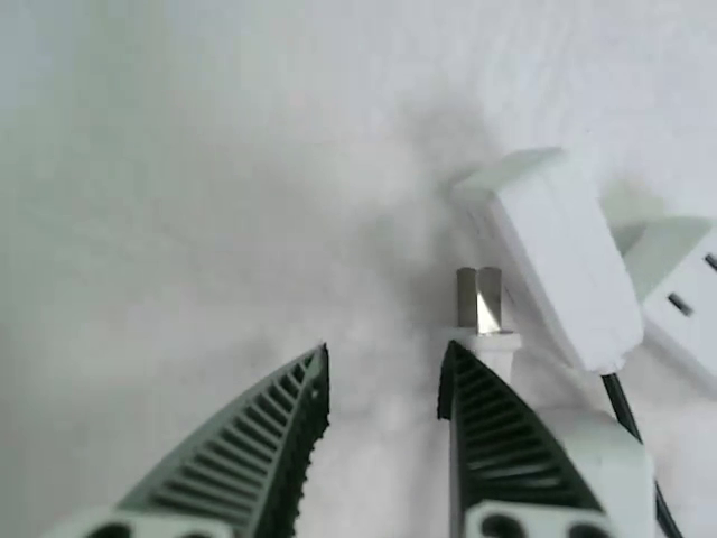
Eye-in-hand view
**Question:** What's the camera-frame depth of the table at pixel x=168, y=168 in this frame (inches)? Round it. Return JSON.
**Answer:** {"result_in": 5}

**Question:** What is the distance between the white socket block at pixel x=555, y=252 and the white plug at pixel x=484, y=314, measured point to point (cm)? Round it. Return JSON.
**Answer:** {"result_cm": 2}

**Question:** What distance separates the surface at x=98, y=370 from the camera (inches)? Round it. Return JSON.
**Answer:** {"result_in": 5}

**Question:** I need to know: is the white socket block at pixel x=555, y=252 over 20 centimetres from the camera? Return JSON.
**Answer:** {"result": false}

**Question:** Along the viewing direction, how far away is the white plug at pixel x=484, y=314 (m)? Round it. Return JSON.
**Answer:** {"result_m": 0.12}

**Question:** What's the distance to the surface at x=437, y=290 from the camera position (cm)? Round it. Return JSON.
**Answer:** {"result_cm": 13}

